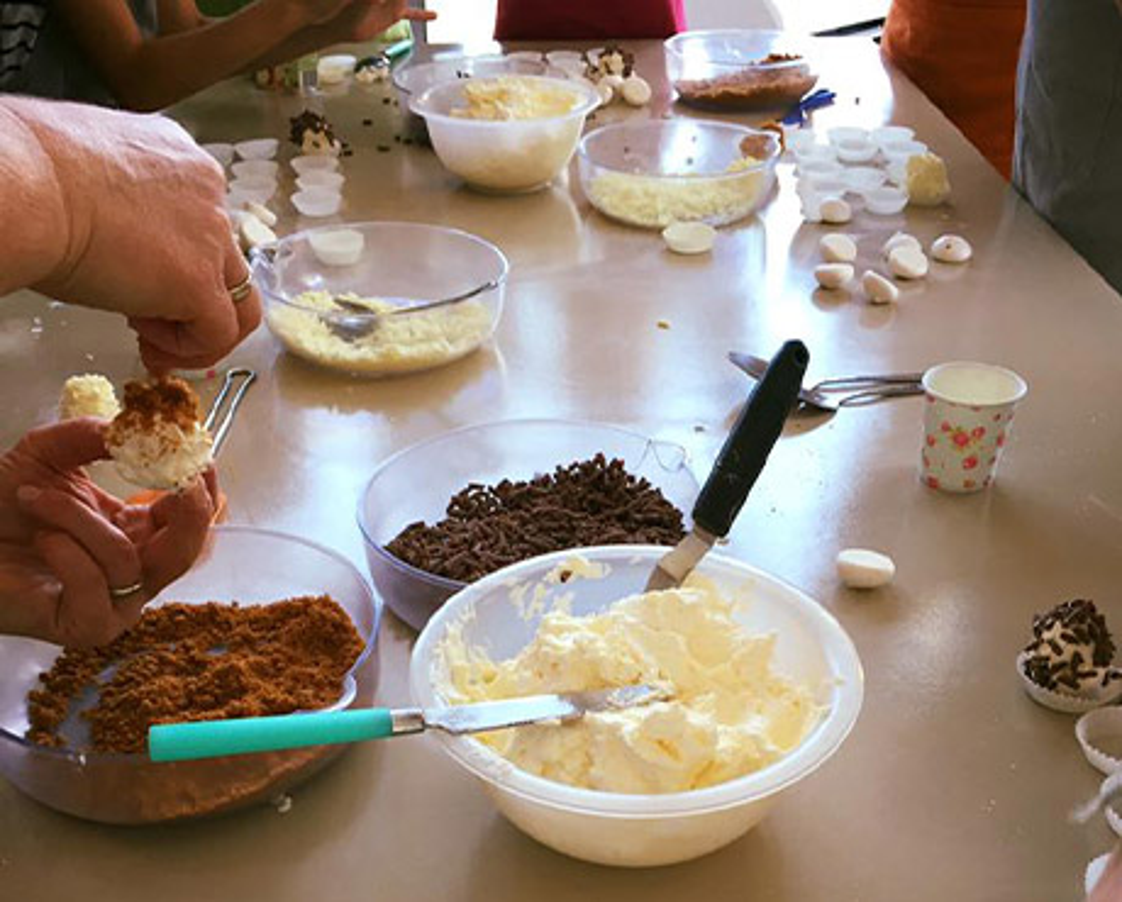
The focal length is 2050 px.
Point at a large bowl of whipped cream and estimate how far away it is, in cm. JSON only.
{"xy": [650, 752], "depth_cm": 85.7}
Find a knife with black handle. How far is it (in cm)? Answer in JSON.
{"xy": [737, 464], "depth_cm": 97.1}
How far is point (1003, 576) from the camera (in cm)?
109.9
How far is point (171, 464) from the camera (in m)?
0.961
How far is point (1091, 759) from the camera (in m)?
0.954
